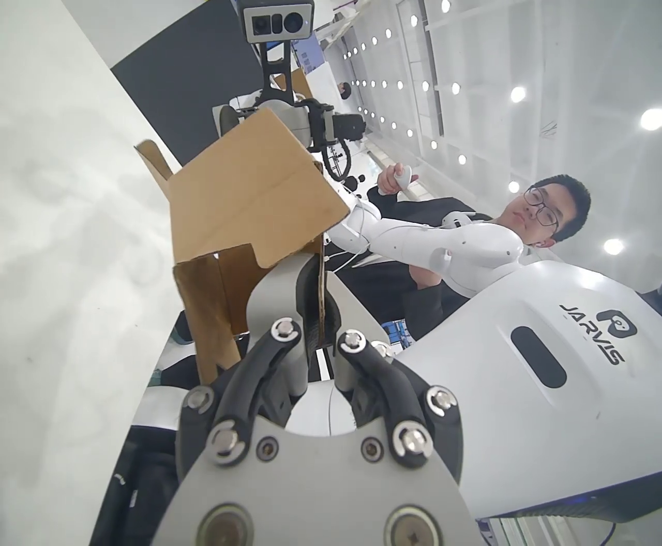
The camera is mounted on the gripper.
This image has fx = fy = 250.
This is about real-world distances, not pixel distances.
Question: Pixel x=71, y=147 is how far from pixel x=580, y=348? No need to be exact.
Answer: 67 cm

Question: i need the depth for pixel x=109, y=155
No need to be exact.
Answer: 39 cm

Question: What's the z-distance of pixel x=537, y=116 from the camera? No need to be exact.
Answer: 376 cm

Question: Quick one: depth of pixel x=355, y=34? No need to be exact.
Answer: 609 cm

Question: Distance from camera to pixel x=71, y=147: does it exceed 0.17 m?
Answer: yes

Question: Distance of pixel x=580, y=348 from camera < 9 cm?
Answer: no

